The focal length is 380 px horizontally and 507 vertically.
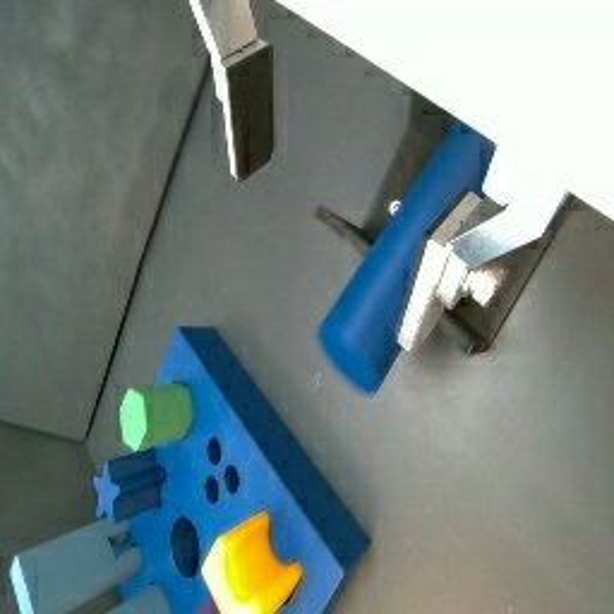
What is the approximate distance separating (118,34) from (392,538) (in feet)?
1.509

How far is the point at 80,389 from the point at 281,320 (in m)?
0.340

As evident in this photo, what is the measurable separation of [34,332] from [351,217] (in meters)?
0.431

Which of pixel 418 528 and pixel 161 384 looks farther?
pixel 161 384

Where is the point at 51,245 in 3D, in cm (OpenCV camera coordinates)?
(-30.6, -5.9, 45.8)

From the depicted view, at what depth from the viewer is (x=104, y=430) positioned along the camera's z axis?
526 mm

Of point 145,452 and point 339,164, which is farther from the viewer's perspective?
point 145,452

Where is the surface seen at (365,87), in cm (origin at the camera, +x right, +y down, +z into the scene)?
(5.7, -14.4, 32.2)

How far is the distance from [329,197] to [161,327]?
0.824 feet

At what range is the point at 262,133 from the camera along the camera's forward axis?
149 millimetres

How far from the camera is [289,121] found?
366 millimetres

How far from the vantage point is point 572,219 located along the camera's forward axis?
239 millimetres

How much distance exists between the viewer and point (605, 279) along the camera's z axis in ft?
0.749

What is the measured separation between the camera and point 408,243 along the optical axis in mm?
202

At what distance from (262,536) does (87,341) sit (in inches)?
13.64

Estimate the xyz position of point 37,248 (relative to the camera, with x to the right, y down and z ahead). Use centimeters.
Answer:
(-32.2, -5.6, 45.6)

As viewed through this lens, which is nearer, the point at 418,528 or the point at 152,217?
the point at 418,528

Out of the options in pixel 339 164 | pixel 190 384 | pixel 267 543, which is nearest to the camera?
pixel 267 543

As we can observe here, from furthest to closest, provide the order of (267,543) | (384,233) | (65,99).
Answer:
1. (65,99)
2. (267,543)
3. (384,233)

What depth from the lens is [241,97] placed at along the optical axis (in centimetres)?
13.5

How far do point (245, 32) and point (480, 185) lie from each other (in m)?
0.156

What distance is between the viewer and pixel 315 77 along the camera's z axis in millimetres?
351

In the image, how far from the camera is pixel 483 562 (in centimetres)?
26.0
